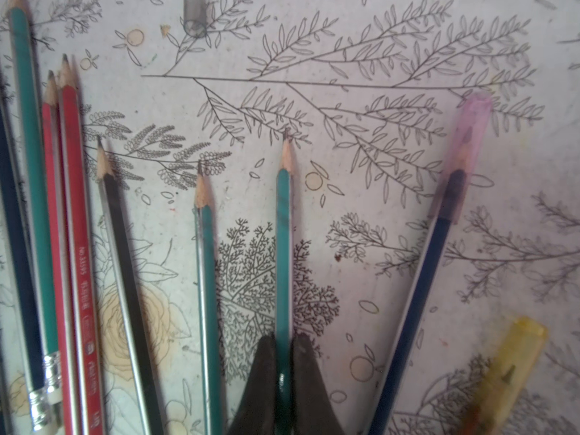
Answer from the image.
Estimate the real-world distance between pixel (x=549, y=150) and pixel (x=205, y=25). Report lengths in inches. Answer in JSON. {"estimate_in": 6.0}
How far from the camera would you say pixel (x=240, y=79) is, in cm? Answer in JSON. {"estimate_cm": 10.9}
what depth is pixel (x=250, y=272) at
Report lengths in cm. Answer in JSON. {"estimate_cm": 10.3}
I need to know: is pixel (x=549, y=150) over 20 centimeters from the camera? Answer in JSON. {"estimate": false}
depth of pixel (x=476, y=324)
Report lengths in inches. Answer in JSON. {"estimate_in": 3.8}
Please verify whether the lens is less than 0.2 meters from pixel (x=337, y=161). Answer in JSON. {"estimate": true}
